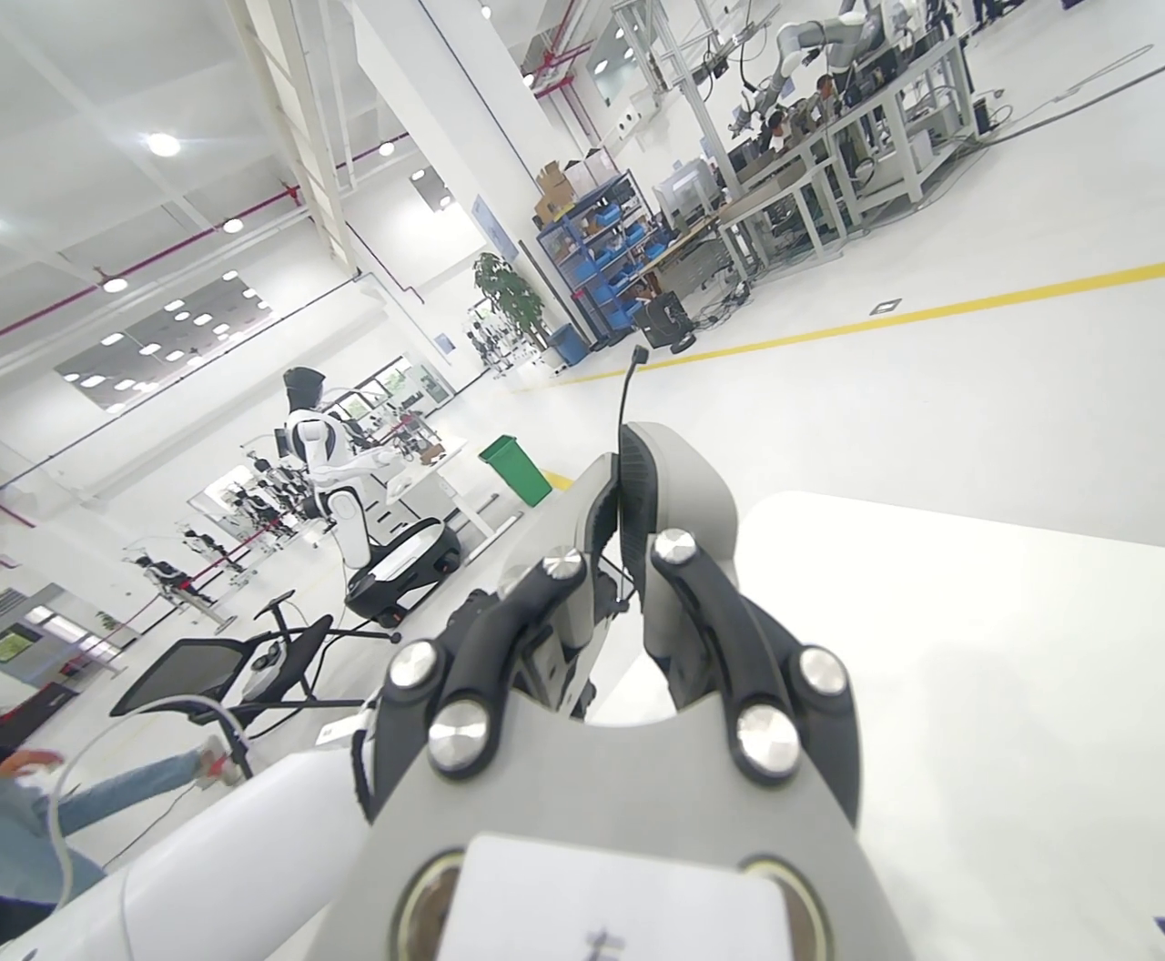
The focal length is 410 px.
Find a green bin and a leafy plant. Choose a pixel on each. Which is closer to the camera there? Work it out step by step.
Green bin: at (503, 455), depth ≈ 258.5 cm
Leafy plant: at (495, 278), depth ≈ 529.6 cm
Comparison: 258.5 < 529.6
Answer: green bin
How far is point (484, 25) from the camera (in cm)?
436.2
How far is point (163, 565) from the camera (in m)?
4.501
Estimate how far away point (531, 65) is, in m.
6.234
